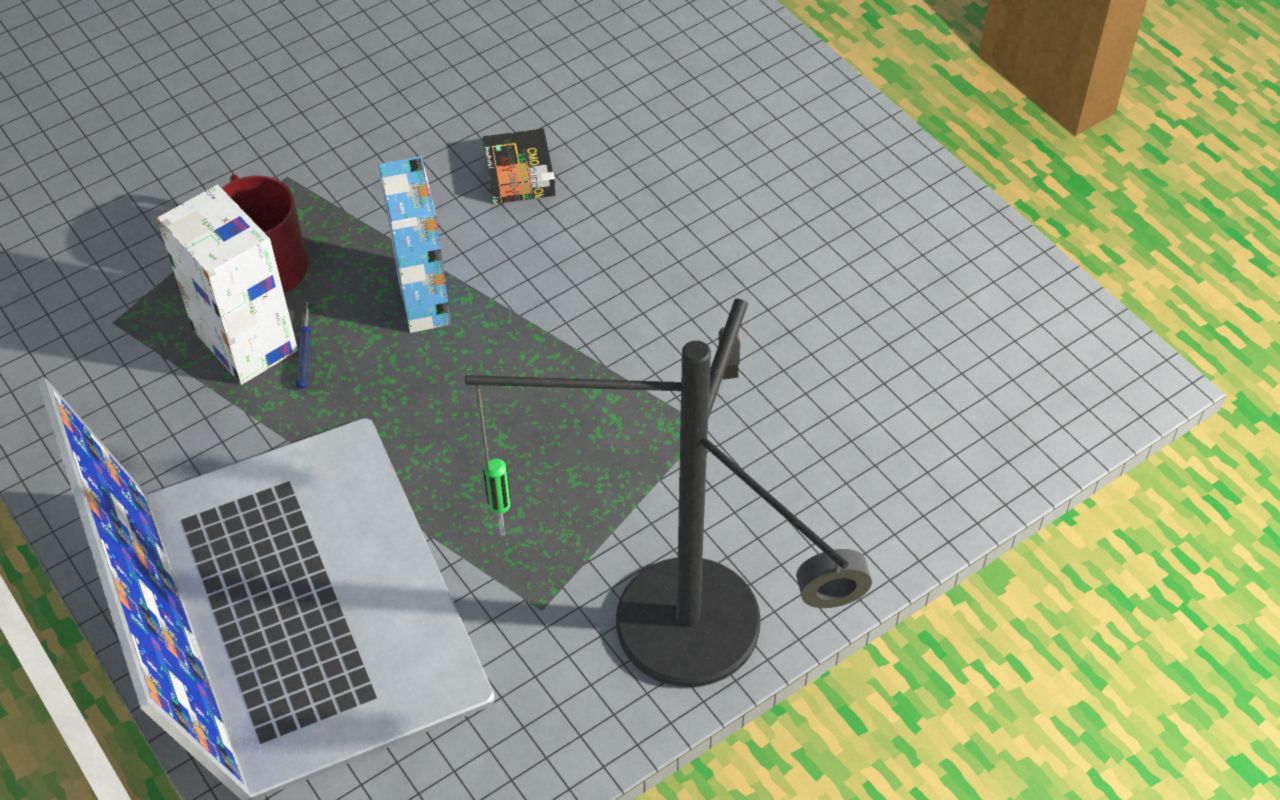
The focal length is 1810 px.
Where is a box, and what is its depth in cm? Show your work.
Pixel: (519, 166)
Opposite edges: (488, 170), (550, 161)
Apparent span = √((550 - 488)² + (170 - 161)²) = 63 px
True span ≈ 7.0 cm
Depth = focal length × true span / apparent span = 1810 × 7.0 / 63 = 201.1 cm
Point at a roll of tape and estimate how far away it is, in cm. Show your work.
Pixel: (832, 584)
Opposite edges: (799, 588), (867, 569)
Apparent span = √((867 - 799)² + (588 - 569)²) = 71 px
True span ≈ 5.5 cm
Depth = focal length × true span / apparent span = 1810 × 5.5 / 71 = 140.2 cm
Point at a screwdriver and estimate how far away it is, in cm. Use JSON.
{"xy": [497, 489], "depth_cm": 146.9}
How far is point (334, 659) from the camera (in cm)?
167.7
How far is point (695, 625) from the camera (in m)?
1.696
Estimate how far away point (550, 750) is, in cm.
163.5
